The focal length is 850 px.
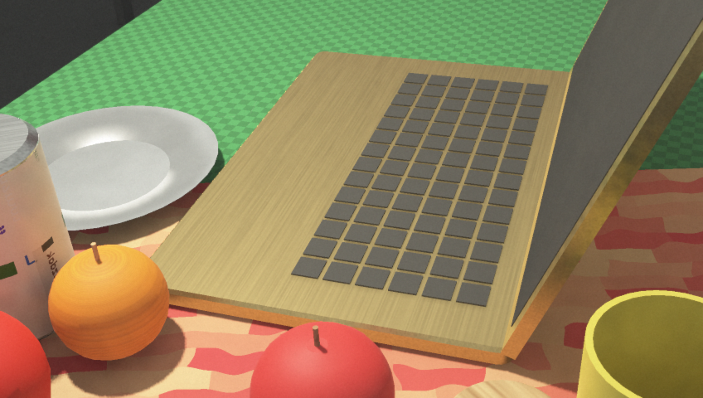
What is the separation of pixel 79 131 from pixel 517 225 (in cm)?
33.9

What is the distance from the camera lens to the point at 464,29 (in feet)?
2.570

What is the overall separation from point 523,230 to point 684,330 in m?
0.155

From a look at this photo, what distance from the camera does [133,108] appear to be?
2.157 feet

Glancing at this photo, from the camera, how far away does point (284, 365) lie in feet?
1.178

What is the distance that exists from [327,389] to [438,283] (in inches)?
5.23

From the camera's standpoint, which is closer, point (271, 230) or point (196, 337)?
point (196, 337)

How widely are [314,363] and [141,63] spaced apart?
0.480 meters

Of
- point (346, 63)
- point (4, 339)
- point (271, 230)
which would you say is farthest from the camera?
point (346, 63)

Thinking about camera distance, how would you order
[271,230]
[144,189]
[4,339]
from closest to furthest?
1. [4,339]
2. [271,230]
3. [144,189]

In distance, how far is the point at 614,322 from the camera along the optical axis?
1.159 feet

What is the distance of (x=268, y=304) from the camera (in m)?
0.460

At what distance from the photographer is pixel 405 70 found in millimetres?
691

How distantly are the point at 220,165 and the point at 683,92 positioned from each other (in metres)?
0.362

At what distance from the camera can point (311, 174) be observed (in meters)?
0.567

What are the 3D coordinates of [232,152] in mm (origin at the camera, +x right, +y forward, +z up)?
(-87, 622, 34)

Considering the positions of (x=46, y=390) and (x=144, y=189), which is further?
(x=144, y=189)

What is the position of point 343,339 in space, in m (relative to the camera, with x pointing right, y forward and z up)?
(-0.003, 0.368, -0.061)

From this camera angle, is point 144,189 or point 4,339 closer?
point 4,339

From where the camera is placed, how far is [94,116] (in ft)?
2.139

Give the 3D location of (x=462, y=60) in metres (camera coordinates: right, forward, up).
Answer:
(0.095, 0.729, 0.120)

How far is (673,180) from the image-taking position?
0.559m

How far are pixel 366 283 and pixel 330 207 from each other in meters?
0.079
